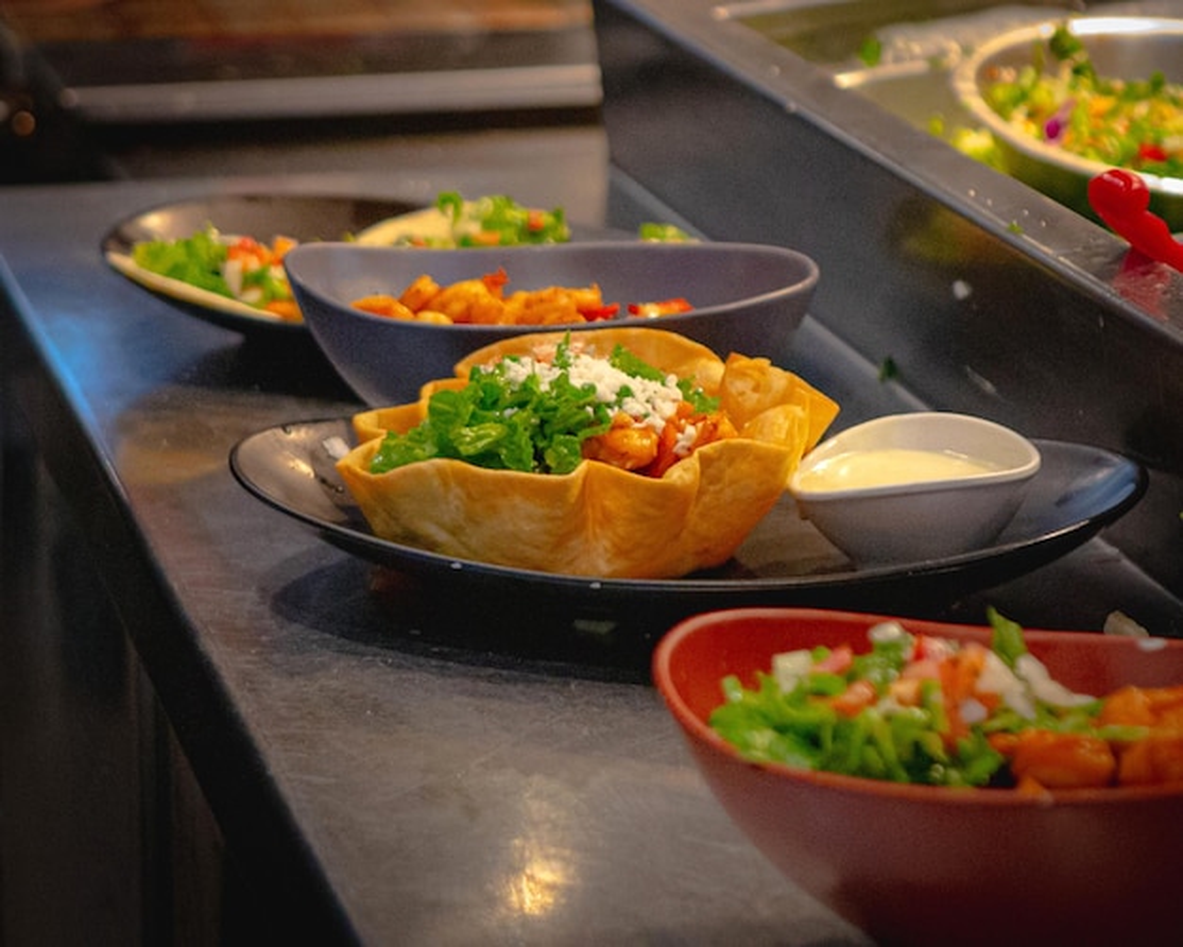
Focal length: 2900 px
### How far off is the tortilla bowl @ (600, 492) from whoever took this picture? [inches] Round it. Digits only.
42

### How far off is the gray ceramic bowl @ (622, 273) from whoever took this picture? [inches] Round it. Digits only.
53

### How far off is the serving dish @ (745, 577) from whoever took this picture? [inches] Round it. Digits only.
44

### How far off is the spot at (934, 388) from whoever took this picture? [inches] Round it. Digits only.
51

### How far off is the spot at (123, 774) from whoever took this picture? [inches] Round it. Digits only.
51

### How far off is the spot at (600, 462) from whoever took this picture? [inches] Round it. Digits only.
43

